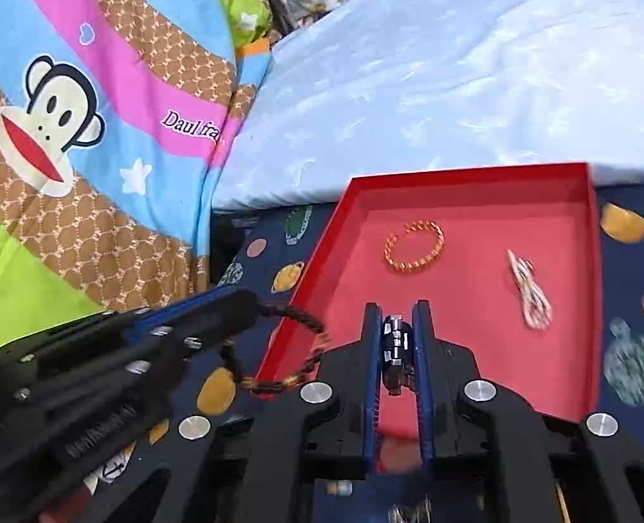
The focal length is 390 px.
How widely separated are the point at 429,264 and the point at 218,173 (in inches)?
14.53

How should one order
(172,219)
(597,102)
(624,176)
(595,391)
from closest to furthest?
(595,391), (624,176), (597,102), (172,219)

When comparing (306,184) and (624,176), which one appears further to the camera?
(306,184)

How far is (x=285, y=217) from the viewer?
1.659 ft

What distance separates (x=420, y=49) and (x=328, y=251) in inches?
16.41

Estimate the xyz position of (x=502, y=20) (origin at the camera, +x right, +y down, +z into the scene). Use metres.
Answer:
(0.290, -0.405, 0.522)

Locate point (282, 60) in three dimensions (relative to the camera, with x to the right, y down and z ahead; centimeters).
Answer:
(-10.5, -44.5, 80.9)

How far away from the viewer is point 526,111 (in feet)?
1.200

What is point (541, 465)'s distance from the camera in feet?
0.166

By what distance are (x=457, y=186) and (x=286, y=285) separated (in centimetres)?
20.7

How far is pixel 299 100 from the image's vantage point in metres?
0.620

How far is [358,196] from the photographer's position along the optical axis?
417 mm

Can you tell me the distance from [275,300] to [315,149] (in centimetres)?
20.5

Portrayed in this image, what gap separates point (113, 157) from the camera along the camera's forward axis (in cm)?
55.5

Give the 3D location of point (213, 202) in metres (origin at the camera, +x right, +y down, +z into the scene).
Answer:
(-0.159, -0.081, 0.553)

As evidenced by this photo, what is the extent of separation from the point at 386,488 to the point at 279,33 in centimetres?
104.7

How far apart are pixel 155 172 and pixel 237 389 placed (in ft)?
1.232

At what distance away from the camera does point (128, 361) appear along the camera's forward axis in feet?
0.387

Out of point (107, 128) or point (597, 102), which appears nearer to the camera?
point (597, 102)

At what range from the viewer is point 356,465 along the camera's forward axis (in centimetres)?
6.6

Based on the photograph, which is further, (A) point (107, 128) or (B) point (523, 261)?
(A) point (107, 128)

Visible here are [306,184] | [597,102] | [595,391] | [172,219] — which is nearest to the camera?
[595,391]

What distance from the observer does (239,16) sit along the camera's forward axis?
0.832 metres
